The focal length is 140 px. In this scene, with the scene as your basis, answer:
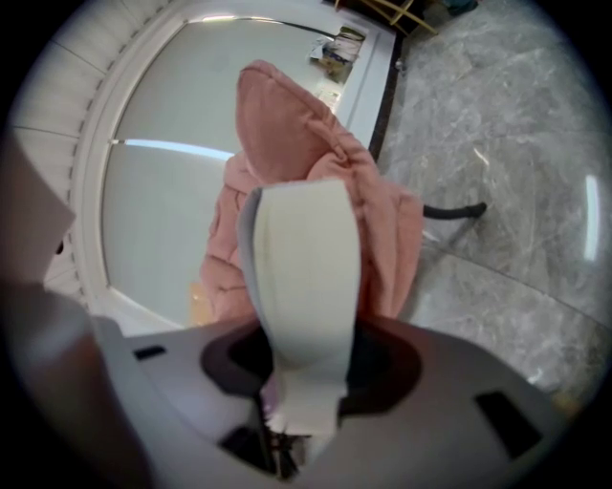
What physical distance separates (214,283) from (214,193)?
27.05 inches

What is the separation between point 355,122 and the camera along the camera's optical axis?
30.59 inches

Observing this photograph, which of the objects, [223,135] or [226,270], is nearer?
[226,270]

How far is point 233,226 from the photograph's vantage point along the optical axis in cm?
59.6

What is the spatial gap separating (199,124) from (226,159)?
0.379m

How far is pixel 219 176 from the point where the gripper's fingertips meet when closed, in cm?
109.9

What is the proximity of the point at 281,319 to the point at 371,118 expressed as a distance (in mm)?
1231

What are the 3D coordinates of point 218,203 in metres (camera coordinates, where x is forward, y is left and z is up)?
(0.594, 0.426, 0.169)

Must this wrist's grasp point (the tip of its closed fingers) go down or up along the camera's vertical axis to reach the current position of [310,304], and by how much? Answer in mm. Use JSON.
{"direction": "up", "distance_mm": 21}

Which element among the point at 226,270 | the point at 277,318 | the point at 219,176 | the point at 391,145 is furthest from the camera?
the point at 219,176

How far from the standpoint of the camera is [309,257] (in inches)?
2.70

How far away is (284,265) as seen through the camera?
2.68 inches

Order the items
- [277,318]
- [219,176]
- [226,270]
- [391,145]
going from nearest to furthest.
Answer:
[277,318] → [226,270] → [391,145] → [219,176]

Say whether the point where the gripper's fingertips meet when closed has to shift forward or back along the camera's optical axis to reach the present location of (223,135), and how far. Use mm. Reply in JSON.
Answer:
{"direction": "forward", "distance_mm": 677}

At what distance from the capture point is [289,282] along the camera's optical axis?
0.068m

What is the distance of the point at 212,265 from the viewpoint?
0.582 metres

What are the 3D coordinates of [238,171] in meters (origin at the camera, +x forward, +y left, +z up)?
(0.472, 0.264, 0.256)

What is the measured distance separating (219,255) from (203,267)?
0.106 meters

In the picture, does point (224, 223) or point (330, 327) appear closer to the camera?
point (330, 327)

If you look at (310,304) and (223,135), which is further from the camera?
(223,135)

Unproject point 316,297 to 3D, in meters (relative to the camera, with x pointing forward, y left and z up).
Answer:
(0.068, -0.004, -0.029)

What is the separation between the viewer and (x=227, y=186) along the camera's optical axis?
0.601 metres

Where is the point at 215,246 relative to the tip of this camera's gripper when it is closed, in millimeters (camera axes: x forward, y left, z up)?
(490, 430, 21)

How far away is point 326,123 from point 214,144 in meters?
1.112

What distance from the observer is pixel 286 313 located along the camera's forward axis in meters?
0.068

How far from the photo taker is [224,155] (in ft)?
2.709

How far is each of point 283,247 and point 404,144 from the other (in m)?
0.923
